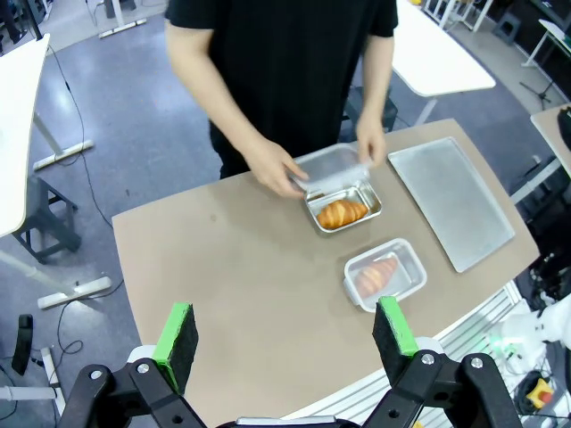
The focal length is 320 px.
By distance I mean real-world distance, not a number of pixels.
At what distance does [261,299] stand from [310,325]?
0.415 ft

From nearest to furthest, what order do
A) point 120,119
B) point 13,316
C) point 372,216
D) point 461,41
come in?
1. point 372,216
2. point 13,316
3. point 120,119
4. point 461,41

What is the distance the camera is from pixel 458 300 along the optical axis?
2.513 ft

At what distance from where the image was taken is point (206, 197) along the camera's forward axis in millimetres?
822

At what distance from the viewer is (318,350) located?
2.243ft

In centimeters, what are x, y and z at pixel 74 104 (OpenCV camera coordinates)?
(-166.1, -90.0, 206.8)

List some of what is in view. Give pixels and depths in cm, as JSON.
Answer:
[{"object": "open steel container", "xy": [343, 206], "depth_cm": 79.5}, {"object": "perforated metal baking tray", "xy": [450, 201], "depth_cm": 90.1}]

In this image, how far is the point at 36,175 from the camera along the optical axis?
177.8 cm

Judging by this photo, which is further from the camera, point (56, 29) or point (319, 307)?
point (56, 29)

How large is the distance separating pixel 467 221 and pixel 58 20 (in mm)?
4501

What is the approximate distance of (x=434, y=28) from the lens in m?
1.411

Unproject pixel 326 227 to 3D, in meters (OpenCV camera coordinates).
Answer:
(0.103, 0.023, 0.809)

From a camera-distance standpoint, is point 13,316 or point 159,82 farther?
point 159,82

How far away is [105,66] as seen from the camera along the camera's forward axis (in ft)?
7.480

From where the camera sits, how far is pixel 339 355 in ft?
2.239

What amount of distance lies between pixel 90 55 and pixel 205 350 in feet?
9.690

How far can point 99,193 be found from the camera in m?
1.775

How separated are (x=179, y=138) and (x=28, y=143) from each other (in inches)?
45.82
